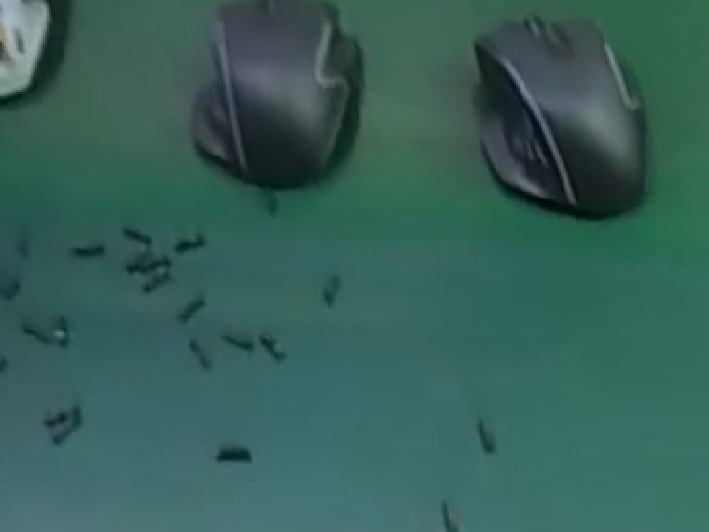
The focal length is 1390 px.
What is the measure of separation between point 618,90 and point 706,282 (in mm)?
102

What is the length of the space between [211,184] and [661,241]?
20.6 cm

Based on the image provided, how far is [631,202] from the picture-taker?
62.4 centimetres

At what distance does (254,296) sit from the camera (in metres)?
0.587

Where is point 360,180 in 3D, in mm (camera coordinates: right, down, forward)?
(3, -39, 638)

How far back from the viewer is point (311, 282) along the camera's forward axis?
1.946 feet

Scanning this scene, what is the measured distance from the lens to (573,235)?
0.613 meters

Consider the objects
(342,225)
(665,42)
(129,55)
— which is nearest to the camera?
(342,225)

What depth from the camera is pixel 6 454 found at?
0.534 meters

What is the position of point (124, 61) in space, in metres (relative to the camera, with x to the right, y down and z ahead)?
(-0.112, -0.099, 0.678)

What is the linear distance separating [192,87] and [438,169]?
4.96 inches

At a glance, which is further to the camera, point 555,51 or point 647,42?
point 647,42

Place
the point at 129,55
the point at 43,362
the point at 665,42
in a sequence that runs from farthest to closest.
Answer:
the point at 665,42
the point at 129,55
the point at 43,362

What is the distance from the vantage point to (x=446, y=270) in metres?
0.595

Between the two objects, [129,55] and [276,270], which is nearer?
[276,270]

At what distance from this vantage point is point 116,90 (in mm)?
669

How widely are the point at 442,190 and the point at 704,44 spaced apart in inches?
13.23

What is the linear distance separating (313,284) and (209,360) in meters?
0.058

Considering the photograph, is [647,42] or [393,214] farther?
[647,42]

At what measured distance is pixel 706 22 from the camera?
0.887 metres

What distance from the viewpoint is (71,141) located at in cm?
65.9

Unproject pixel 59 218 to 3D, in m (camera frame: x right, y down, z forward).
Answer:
(-0.130, -0.021, 0.619)

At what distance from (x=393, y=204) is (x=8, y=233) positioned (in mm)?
170
